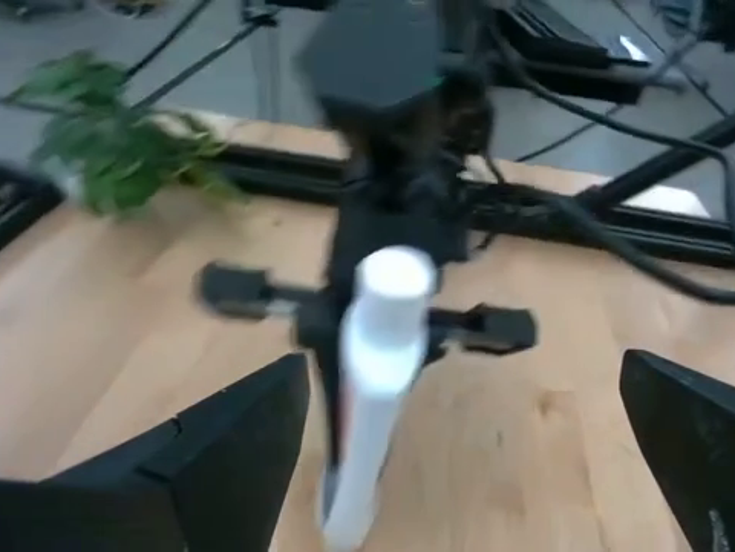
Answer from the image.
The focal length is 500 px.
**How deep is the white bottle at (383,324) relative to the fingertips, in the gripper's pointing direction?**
Around 0.064 m forward.

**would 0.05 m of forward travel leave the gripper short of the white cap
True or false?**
True

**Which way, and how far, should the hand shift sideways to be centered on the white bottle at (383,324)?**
0.022 m left or so.

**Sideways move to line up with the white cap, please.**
About 0.017 m left.

